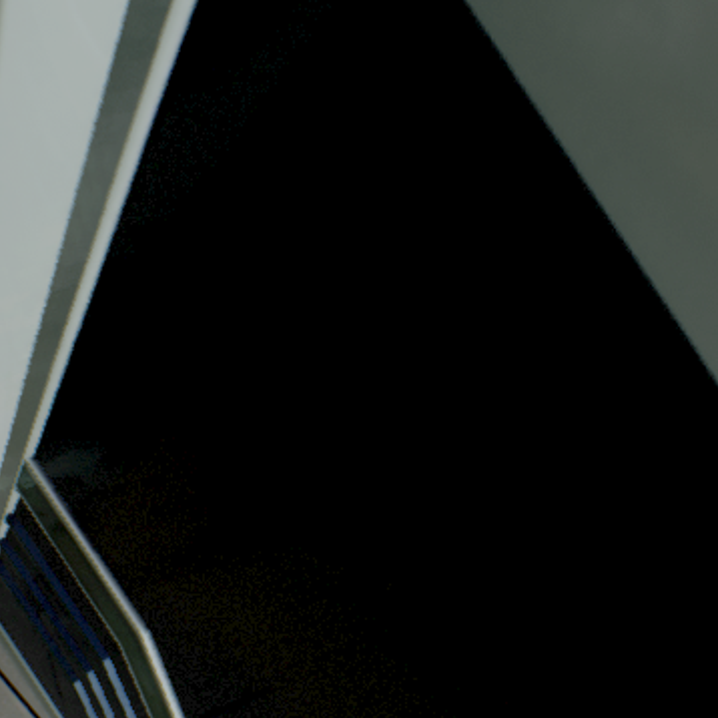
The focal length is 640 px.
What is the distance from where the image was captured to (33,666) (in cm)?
162

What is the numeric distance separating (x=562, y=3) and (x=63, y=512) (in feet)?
3.15

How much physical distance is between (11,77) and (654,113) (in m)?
0.36

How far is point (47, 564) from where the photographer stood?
120cm

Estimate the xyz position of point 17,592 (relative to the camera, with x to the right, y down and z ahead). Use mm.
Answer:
(-687, 493, 1400)

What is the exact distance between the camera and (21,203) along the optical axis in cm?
53

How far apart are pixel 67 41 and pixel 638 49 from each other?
328mm

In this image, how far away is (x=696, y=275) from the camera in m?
0.27

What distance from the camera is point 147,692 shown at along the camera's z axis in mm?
1047

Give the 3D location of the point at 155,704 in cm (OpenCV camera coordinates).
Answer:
(-32, 57, 104)

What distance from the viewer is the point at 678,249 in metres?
0.28

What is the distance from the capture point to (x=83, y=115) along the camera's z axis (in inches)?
19.4

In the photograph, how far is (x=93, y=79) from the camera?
47 centimetres

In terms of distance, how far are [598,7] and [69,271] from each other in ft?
1.89

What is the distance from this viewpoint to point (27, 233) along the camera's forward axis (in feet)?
1.85

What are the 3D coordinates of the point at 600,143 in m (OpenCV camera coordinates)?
(0.11, -0.10, 0.29)
